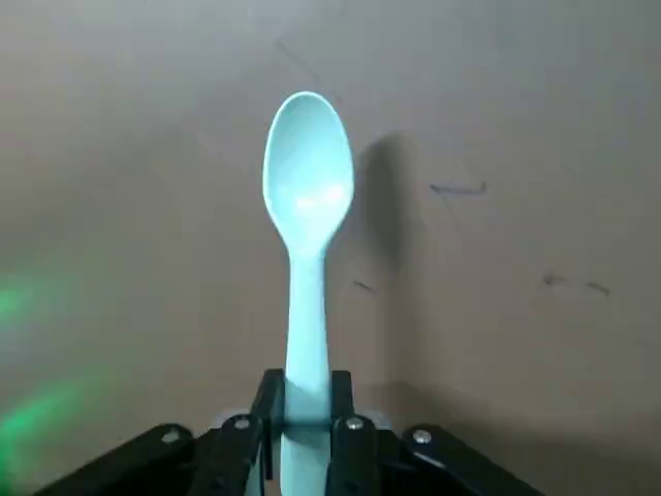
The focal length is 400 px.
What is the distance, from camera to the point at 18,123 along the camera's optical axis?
270mm

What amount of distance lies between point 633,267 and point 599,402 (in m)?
0.05

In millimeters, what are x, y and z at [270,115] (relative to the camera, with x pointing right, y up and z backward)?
(-28, 61, -181)

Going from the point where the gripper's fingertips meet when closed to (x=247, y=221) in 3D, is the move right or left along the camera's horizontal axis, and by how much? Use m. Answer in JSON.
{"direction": "left", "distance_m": 0.034}

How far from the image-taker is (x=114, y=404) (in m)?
0.31

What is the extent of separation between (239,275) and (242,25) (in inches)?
4.71

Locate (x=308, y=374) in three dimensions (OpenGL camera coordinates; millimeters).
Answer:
(-8, -42, -135)

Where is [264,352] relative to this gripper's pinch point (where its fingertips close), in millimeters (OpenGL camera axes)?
(-28, -2, -64)

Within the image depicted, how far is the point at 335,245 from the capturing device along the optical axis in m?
0.18

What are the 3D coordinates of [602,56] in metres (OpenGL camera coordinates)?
(0.084, 0.060, -0.123)

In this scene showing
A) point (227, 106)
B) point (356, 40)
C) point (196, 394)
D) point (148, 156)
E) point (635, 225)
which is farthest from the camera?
point (196, 394)

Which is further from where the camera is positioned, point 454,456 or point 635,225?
point 635,225

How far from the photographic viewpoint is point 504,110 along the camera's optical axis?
13.9 cm

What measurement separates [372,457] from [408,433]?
1.9cm

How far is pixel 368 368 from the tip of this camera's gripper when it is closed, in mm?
44

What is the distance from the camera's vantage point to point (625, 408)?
145mm

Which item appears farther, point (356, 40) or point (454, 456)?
point (356, 40)

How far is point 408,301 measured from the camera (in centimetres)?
17.3

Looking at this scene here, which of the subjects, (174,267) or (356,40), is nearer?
(356,40)

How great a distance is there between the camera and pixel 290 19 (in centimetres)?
16.4

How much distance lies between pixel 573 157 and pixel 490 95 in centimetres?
3.5

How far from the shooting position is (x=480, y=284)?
15.8 cm

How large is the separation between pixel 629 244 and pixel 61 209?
319 millimetres

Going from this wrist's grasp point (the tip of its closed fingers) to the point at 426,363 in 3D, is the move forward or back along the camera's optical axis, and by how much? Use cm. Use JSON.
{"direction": "forward", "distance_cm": 2.1}

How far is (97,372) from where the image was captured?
12.05 inches

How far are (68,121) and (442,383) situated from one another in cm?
26.2

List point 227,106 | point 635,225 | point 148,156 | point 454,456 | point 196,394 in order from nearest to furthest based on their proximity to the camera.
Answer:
point 454,456 → point 635,225 → point 227,106 → point 148,156 → point 196,394
